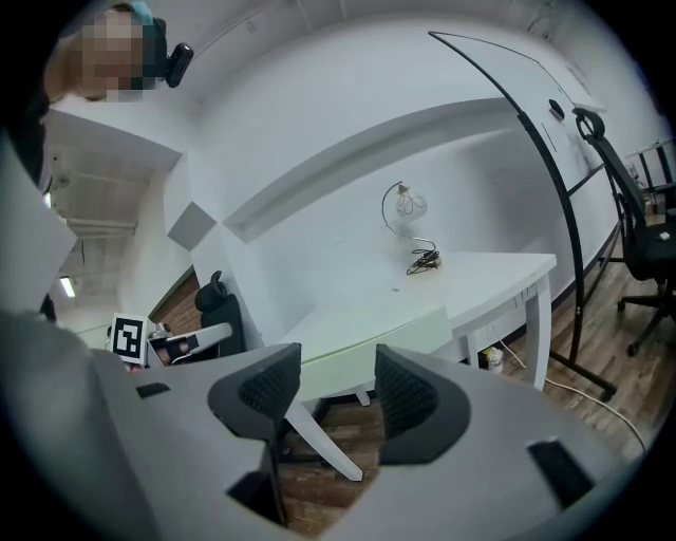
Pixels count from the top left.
For this image, is point (470, 340) less than 30 cm away from the camera? -> no
Next: point (319, 380) or point (348, 290), which is closer to the camera? -> point (319, 380)
What's the camera's distance to point (437, 212)? -> about 77.2 cm
Which of these is closer to the viewer: point (335, 408) or point (324, 358)? -> point (324, 358)
Compute the depth of point (330, 346) in camera coordinates. -> about 22.4 cm
